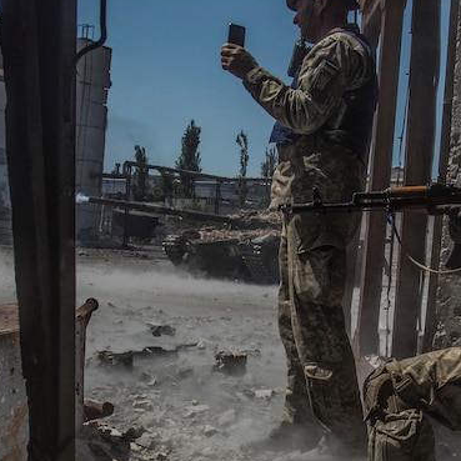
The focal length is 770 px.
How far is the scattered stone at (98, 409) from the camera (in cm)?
386.1
